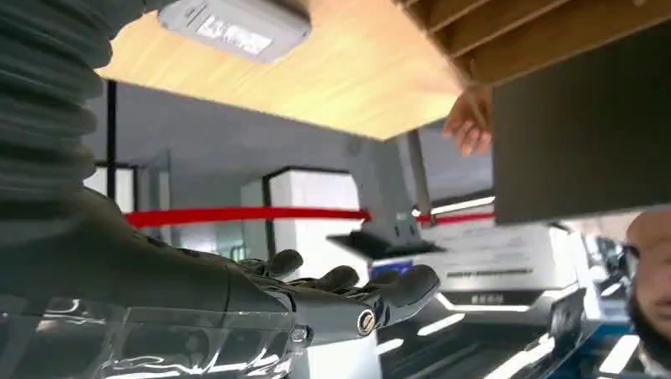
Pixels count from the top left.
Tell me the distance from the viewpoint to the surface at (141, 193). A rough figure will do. Roughly 10 ft.
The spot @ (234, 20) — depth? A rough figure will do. Maybe 1 ft.
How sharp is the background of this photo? The background is blurry and out of focus.
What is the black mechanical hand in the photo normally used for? It is used for grasping and handling objects.
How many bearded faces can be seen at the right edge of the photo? One
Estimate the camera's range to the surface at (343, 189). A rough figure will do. Its depth is about 14 ft.
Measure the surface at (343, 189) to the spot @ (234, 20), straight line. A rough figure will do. Around 13 ft, point to point.
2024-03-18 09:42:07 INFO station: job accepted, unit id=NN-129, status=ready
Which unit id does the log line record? The unit id is NN-129
